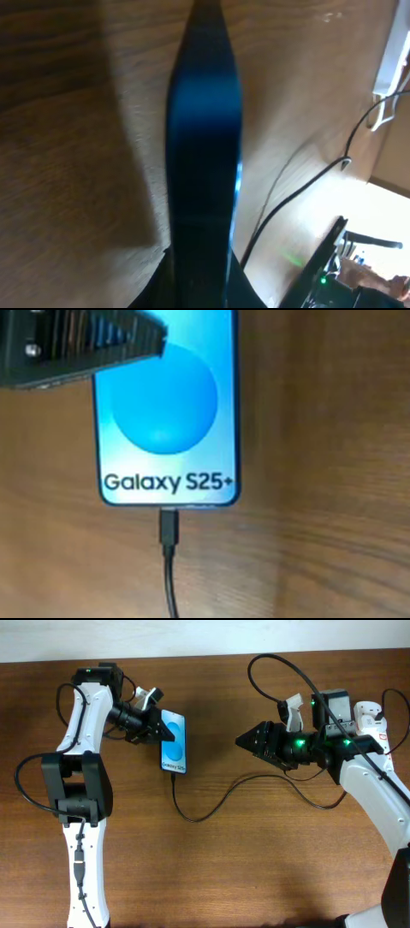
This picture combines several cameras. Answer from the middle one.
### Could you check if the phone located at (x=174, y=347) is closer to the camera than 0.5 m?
yes

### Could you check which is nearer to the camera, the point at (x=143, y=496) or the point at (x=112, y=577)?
Pretty sure it's the point at (x=143, y=496).

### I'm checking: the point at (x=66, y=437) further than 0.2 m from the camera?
yes

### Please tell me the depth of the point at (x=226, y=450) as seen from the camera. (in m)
It's roughly 0.272 m from the lens.

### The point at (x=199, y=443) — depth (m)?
Maybe 0.273 m.

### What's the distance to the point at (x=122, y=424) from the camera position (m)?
Roughly 0.279 m from the viewpoint.

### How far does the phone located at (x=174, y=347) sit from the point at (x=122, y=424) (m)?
I get 0.045 m.

